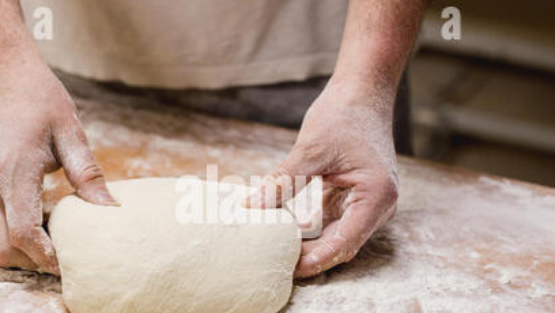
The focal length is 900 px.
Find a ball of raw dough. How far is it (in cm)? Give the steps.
Pixel: (174, 257)
Endpoints: (57, 255), (297, 260)
Apparent size = √((297 - 57)² + (260 - 255)²) = 240 px
Physical size ≈ 20.5 cm
Distance from the camera = focal length × physical size / apparent size = 900 × 20.5 / 240 = 76.9 cm
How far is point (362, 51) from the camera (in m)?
0.870
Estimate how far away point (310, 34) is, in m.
1.064
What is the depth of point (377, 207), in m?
0.825
